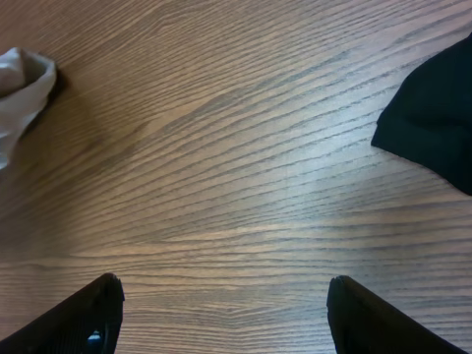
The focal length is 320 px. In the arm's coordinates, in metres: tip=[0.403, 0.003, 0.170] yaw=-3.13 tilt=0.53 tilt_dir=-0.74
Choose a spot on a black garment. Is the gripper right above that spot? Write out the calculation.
Black garment: at (459, 122)
Spot straight below the gripper: (312, 204)
Offset right in the image ≈ 0.094 m
Offset up in the image ≈ 0.063 m
Image right, in the arm's axes = (cos(yaw), sin(yaw)) = (cos(-3.13), sin(-3.13)) = (-1.000, -0.012)
Image up, in the arm's axes = (-sin(yaw), cos(yaw)) = (0.012, -1.000)
Move = offset right × image right + offset up × image up = 0.094 × (-1.000, -0.012) + 0.063 × (0.012, -1.000) = (-0.093, -0.064) m
New position = tip + move = (0.403, 0.003) + (-0.093, -0.064) = (0.310, -0.061) m
Distance to move = √((-0.093)² + (-0.064)²) = 0.113 m
Lined up (within 0.02 m)? 0.113 ≥ 0.02, so no
